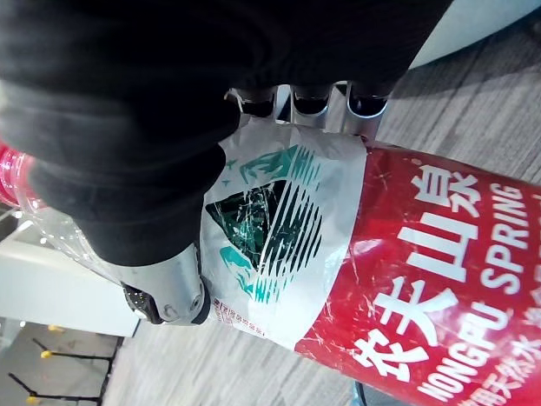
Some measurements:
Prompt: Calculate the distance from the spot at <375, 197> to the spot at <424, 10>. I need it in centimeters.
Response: 4.8 cm

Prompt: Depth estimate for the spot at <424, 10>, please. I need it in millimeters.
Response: 59 mm

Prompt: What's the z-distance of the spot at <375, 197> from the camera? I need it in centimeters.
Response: 8.7 cm

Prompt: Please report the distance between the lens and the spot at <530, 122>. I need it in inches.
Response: 18.1 in

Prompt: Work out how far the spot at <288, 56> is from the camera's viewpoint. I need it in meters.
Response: 0.062 m

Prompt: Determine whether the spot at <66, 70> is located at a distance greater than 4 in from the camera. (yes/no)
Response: no

